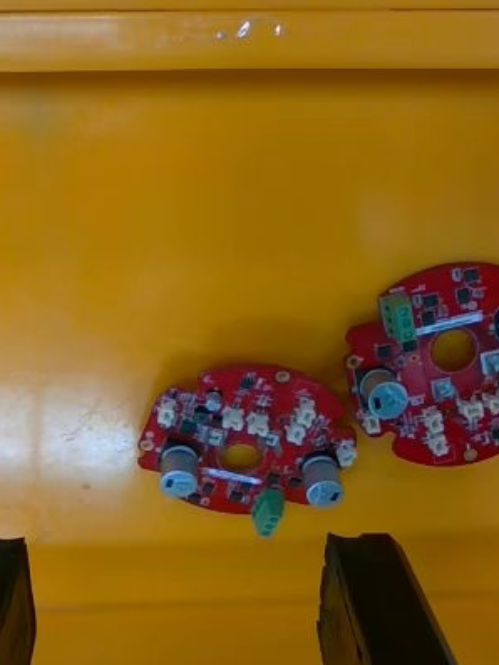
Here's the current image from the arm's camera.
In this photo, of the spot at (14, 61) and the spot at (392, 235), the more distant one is the spot at (392, 235).
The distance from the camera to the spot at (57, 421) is 29 cm.
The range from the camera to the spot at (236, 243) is 26 cm.
